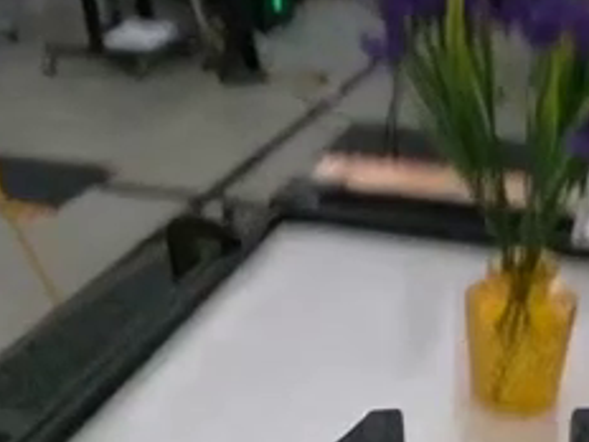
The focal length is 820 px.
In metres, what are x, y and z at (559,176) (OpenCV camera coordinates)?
(0.136, -0.023, 0.412)

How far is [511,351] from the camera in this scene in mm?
506

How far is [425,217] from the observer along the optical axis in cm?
79.7

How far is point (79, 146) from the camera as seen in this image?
148.98 inches

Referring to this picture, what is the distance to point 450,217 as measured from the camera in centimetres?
79.3

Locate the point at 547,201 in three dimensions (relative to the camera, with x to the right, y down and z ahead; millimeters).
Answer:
(137, -11, 438)

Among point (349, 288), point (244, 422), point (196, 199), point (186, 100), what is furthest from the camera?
point (186, 100)

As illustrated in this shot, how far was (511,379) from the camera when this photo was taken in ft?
1.689

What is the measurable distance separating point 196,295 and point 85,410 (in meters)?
0.155

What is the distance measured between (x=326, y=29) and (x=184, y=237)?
15.799ft

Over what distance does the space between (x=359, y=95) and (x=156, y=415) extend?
373.6 cm

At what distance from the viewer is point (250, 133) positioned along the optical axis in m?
3.794

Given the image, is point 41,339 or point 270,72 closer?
point 41,339

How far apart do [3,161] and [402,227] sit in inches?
124.93

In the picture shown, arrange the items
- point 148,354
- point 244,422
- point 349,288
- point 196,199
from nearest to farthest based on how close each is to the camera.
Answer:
point 244,422
point 148,354
point 349,288
point 196,199

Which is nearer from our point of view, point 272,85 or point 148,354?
point 148,354

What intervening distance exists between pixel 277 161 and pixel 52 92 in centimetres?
160.8

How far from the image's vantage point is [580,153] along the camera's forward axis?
0.364 metres

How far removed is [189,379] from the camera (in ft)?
1.981

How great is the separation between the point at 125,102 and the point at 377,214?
12.039ft

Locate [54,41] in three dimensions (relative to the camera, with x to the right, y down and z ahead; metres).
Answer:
(-1.399, -1.044, 5.291)

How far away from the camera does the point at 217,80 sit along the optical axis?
4.564 m

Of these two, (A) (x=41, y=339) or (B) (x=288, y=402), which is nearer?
(B) (x=288, y=402)
